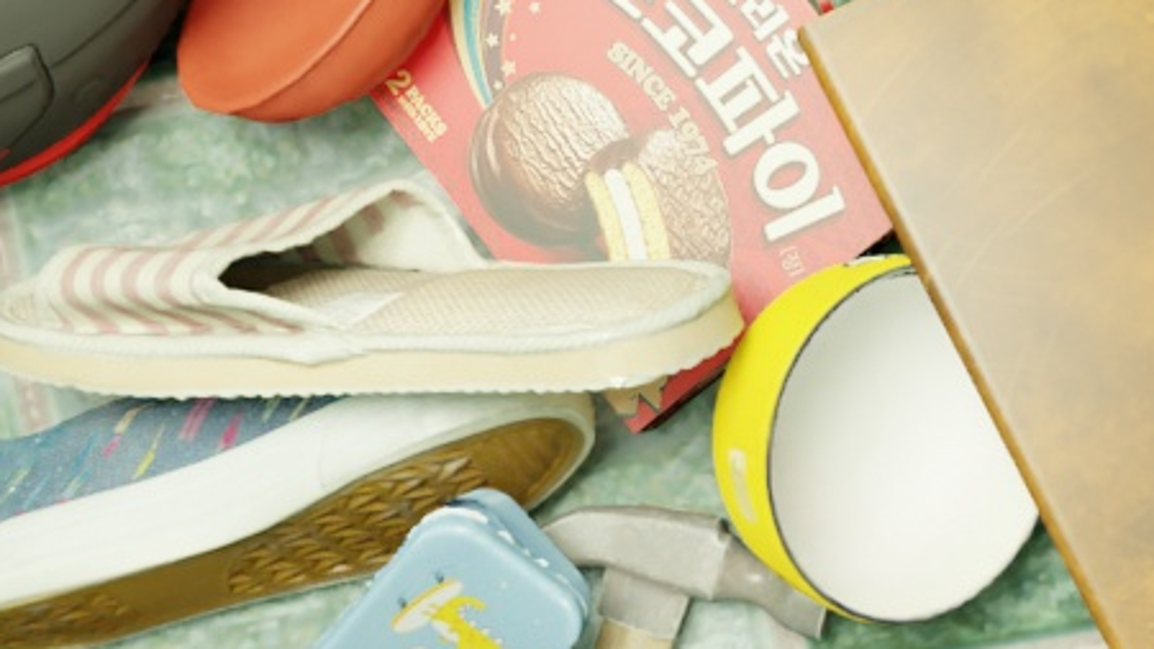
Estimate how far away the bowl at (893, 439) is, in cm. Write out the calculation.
Edge pixels: (777, 297), (942, 615)
True span ≈ 11.6 cm
Apparent span = sqrt((942 - 777)^2 + (615 - 297)^2) = 358 px
Focal length ≈ 2350 px
Depth = focal length * true span / apparent span = 2350 * 11.6 / 358 = 76.1 cm
